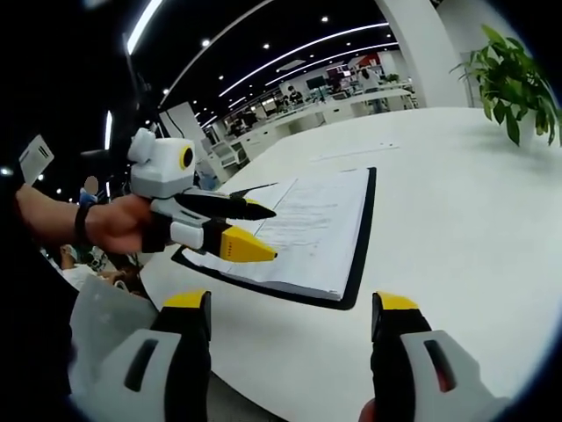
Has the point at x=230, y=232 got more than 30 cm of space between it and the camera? No
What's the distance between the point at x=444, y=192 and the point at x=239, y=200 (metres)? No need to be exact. Around 0.33 m
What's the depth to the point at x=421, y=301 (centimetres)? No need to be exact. Around 13 cm
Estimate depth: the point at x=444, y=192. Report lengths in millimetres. Around 226 mm
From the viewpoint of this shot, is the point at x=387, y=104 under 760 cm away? Yes
